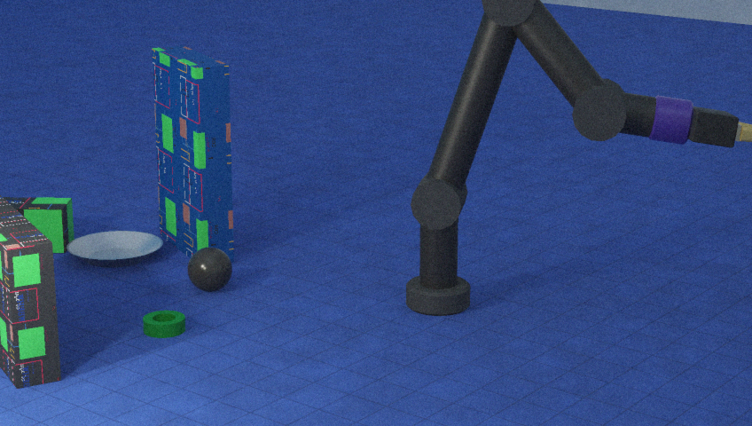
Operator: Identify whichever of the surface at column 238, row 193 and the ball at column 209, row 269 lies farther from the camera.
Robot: the surface at column 238, row 193
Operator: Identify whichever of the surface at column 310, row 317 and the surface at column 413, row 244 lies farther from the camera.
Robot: the surface at column 413, row 244
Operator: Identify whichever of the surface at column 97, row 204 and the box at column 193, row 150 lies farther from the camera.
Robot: the surface at column 97, row 204
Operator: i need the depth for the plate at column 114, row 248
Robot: around 2.34m
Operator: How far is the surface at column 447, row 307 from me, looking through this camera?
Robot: around 2.05m
